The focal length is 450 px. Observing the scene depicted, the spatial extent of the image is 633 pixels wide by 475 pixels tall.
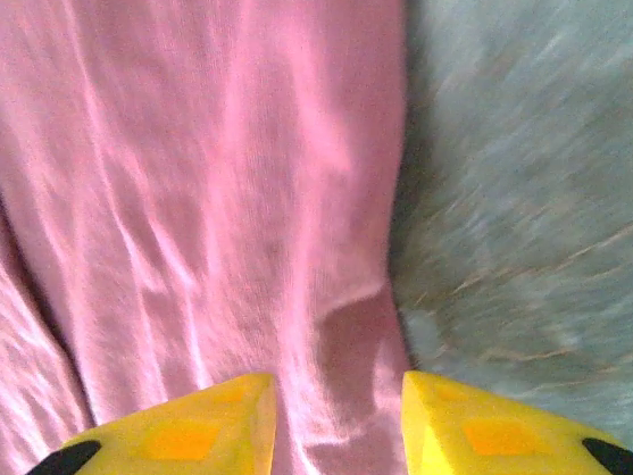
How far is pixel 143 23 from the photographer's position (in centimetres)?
10.7

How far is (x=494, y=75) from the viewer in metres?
0.079

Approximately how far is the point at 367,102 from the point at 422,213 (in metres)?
0.026

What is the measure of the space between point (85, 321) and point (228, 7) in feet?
0.384

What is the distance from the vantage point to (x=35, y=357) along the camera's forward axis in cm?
18.4

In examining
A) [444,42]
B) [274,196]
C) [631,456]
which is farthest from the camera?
[274,196]

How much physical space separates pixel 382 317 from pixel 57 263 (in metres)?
0.116

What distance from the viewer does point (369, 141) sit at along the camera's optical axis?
89mm

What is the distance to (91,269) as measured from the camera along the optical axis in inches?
5.79

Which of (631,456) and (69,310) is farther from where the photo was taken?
(69,310)

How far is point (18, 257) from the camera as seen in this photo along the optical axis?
0.166m

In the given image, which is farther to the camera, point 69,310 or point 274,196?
point 69,310

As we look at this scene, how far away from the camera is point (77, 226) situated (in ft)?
0.465

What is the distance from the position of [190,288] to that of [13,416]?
15.2 centimetres

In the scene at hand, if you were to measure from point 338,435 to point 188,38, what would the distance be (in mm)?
107

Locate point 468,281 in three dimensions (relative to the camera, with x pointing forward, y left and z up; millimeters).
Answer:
(94, -33, -9)

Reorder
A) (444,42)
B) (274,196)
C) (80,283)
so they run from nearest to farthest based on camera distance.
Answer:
(444,42), (274,196), (80,283)

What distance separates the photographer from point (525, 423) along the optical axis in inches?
2.68

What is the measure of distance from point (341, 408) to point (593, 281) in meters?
0.067

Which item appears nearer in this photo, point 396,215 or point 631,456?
point 631,456

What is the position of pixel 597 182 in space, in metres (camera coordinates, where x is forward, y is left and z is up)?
(0.077, -0.051, 0.010)

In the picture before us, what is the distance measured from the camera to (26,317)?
0.173 m

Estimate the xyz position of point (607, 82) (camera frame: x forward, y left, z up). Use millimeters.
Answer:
(72, -49, 26)
